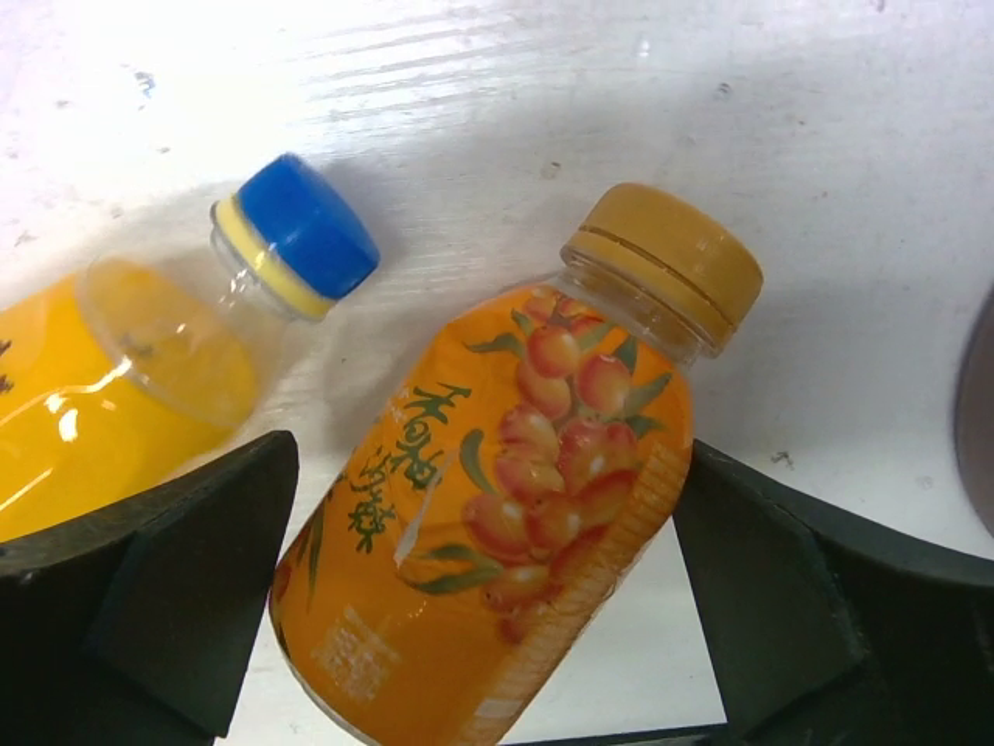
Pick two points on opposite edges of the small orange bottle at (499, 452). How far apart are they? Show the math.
Physical size ≈ 5.5 cm
Edge pixels: (405, 384), (639, 554)
Apparent size = √((639 − 405)² + (554 − 384)²) = 289 px
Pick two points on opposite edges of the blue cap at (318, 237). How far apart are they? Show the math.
Physical size ≈ 2.9 cm
Edge pixels: (260, 171), (358, 283)
Apparent size = √((358 − 260)² + (283 − 171)²) = 149 px
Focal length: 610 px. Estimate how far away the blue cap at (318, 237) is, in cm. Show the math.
Distance from the camera = focal length × physical size / apparent size = 610 × 2.9 / 149 = 11.9 cm
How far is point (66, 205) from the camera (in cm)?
14.5
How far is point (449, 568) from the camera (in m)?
0.10
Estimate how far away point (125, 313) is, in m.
0.12
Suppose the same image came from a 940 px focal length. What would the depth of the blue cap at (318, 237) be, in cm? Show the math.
Distance from the camera = focal length × physical size / apparent size = 940 × 2.9 / 149 = 18.3 cm
